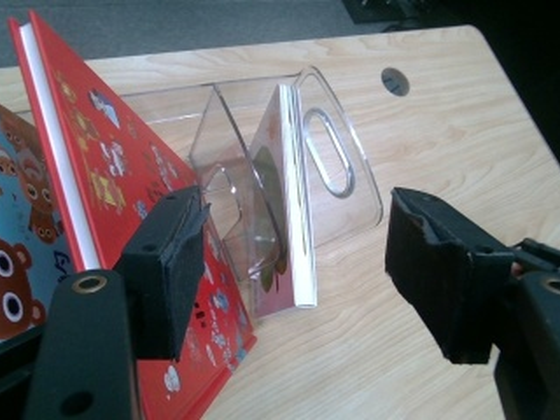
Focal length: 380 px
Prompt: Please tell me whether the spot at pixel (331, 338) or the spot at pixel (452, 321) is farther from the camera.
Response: the spot at pixel (331, 338)

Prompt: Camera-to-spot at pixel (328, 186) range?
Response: 33.3 cm

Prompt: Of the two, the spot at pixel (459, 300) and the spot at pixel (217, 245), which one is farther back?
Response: the spot at pixel (217, 245)

